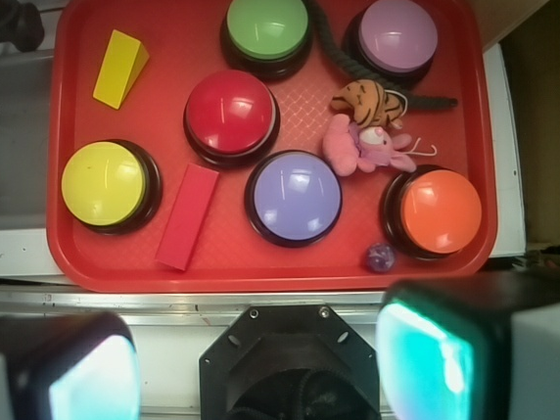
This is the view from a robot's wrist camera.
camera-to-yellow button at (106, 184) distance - 26.5 centimetres
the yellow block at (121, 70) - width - 3.4 centimetres
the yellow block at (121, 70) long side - 6.5 centimetres
